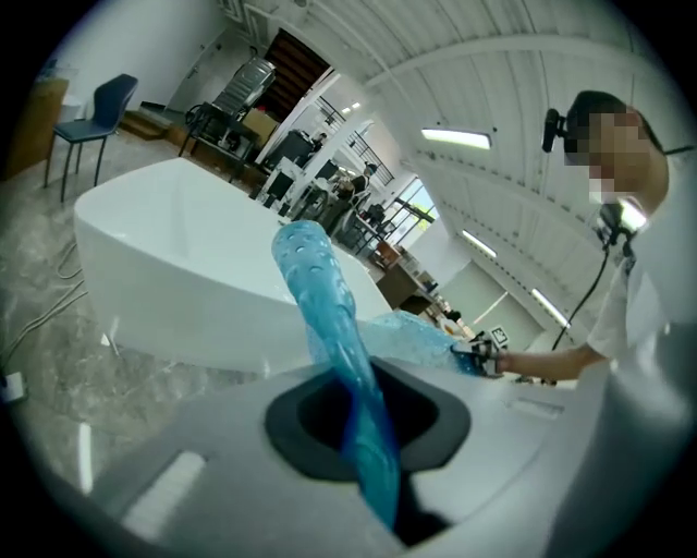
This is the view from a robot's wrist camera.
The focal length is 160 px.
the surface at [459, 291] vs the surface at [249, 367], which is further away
The surface at [459, 291]

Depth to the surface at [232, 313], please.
Around 0.40 m

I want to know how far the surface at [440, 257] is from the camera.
Around 5.45 m

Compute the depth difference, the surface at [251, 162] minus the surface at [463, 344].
Around 1.76 m

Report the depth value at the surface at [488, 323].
Around 4.39 m

